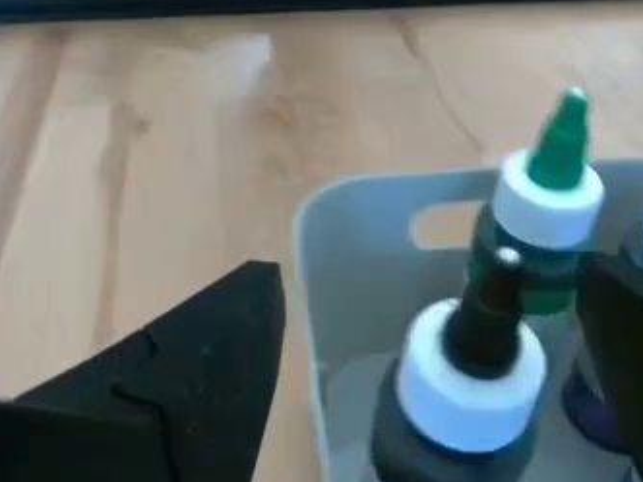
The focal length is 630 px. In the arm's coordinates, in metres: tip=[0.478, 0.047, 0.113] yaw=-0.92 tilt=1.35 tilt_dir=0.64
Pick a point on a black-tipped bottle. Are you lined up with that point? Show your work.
Black-tipped bottle: pixel (450, 438)
Going straight down, the gripper lands at: (425, 354)
Offset right in the image ~ 0.005 m
Offset up in the image ~ -0.010 m
Image right, in the arm's axes = (cos(yaw), sin(yaw)) = (cos(-0.92), sin(-0.92)) = (0.606, -0.796)
Image up, in the arm's axes = (-sin(yaw), cos(yaw)) = (0.796, 0.606)
Move = offset right * image right + offset up * image up = 0.005 * (0.606, -0.796) + (-0.010) * (0.796, 0.606) = (-0.005, -0.010) m
New position = tip + move = (0.478, 0.047) + (-0.005, -0.010) = (0.473, 0.037) m
Distance to move = sqrt((-0.005)**2 + (-0.010)**2) = 0.011 m
Lined up (within 0.02 m)? 0.011 < 0.02, so yes
